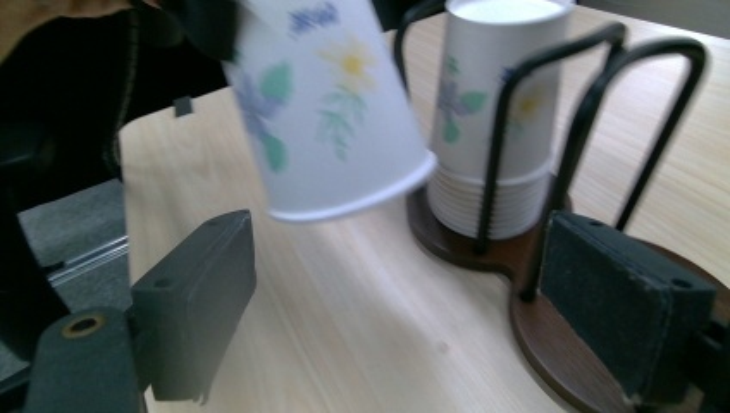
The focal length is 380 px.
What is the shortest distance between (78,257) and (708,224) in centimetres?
152.9

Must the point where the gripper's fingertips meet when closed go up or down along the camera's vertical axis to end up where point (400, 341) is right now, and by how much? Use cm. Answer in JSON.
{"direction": "down", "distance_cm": 6.6}

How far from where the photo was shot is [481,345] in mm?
194

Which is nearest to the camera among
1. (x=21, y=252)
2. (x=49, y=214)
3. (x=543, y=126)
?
(x=543, y=126)

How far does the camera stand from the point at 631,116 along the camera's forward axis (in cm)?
31.5

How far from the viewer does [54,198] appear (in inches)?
51.60

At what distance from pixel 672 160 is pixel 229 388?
330 mm

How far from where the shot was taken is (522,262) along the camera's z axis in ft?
0.70

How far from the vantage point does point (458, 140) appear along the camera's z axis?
19.1cm

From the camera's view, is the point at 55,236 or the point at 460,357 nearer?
the point at 460,357

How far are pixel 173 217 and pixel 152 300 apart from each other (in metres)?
0.27

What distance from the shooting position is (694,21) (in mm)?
1124

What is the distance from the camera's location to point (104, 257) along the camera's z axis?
1.22m

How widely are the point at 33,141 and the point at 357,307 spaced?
0.996ft

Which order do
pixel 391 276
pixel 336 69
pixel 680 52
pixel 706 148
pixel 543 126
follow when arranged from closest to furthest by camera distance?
pixel 336 69, pixel 680 52, pixel 543 126, pixel 391 276, pixel 706 148

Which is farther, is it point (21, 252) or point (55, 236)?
point (55, 236)

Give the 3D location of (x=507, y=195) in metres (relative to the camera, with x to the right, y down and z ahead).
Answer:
(0.077, -0.006, 0.201)

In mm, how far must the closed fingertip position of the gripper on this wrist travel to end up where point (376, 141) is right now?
29

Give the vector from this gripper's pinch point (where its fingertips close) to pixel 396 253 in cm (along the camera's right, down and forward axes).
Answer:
(1.2, 2.5, 13.1)

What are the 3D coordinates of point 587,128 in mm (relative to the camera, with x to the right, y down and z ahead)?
(76, -27, 127)

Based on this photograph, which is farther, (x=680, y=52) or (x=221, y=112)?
(x=221, y=112)

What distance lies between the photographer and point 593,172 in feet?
0.90

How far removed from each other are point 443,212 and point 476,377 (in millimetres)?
94

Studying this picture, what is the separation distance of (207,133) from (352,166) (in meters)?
0.32

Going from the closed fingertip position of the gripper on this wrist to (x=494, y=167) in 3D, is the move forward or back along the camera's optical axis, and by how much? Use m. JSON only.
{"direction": "forward", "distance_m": 0.062}

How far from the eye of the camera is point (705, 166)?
0.26 meters

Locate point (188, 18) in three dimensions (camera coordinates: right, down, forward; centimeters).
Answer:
(-5.3, -5.6, 11.2)
